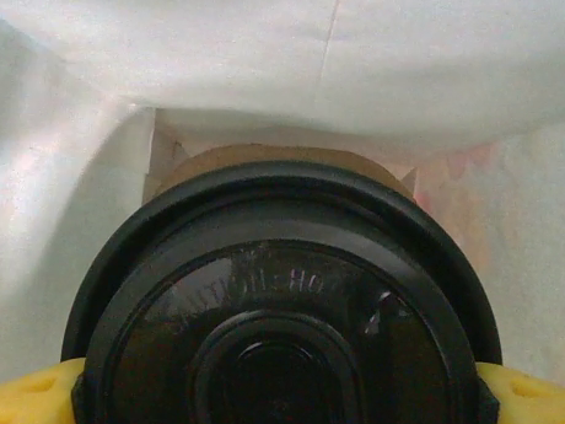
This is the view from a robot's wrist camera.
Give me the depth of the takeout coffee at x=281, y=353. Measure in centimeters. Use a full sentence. The distance between the lens and the takeout coffee at x=281, y=353 is 7.9 cm.
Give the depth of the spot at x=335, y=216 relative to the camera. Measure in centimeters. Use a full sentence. In this image, the depth of the spot at x=335, y=216 is roughly 8.5 cm.
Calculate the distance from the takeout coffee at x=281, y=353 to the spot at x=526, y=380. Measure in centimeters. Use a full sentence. Going straight from the takeout coffee at x=281, y=353 to the spot at x=526, y=380 covers 4.2 cm.
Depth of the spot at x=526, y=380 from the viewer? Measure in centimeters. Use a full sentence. The spot at x=526, y=380 is at a depth of 8.1 cm.
